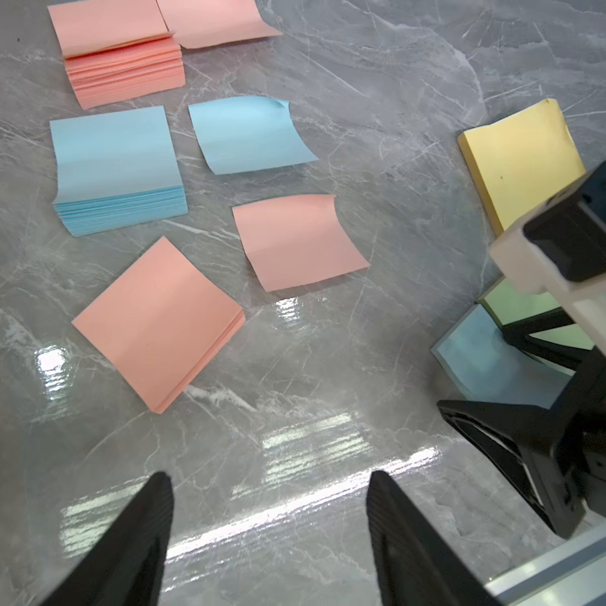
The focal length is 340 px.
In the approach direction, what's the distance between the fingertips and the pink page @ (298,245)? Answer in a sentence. It's 0.174 m.
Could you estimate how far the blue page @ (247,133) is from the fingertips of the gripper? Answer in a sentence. I estimate 0.235 m.
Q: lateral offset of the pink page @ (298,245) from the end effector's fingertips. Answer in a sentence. That's 0.019 m right.
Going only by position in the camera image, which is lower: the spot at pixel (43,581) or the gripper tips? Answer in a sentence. In the camera image, the spot at pixel (43,581) appears lower than the gripper tips.
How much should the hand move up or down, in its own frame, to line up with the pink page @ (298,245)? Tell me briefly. 0.009 m up in the wrist view.
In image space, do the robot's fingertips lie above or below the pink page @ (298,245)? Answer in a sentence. In the image, the robot's fingertips are below the pink page @ (298,245).
